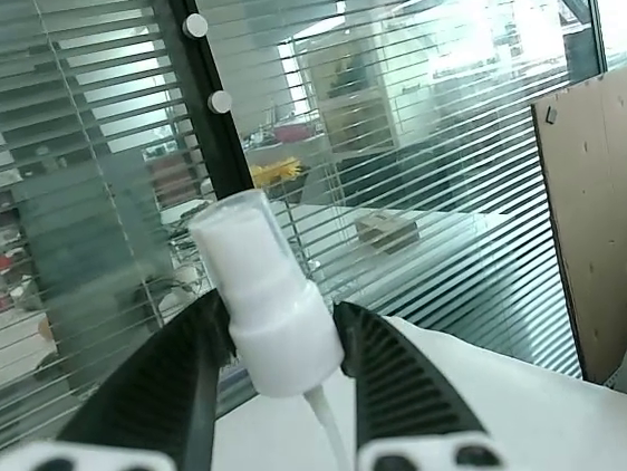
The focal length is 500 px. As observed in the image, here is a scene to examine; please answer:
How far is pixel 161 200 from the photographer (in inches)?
28.22

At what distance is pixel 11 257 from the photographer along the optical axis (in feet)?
2.070

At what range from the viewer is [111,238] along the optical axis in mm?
697

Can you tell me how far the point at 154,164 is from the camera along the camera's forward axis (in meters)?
0.702

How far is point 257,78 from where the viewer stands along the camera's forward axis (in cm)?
77.0

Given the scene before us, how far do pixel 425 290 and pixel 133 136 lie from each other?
62.1 cm

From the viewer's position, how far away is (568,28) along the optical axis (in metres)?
1.099

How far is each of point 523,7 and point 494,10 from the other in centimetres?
8.4

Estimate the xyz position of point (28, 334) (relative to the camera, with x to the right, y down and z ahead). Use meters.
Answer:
(-0.374, 0.129, 0.661)

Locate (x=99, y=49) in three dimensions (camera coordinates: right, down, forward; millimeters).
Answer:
(-274, -238, 638)

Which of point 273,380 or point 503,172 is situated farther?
point 503,172

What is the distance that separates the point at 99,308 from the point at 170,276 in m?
0.103

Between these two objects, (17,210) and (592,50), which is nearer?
(17,210)

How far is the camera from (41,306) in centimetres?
65.8

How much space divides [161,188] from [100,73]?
169 millimetres

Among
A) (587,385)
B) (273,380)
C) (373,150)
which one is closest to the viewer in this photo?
(273,380)

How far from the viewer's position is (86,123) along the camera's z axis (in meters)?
0.659

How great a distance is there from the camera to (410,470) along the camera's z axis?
0.239 feet

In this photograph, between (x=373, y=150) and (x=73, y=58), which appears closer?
(x=73, y=58)

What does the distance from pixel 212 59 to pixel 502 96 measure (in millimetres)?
631

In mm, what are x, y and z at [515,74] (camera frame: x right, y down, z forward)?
(419, -334, 1046)

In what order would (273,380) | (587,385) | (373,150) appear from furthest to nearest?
(373,150)
(587,385)
(273,380)

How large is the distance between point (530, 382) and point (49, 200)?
25.64 inches
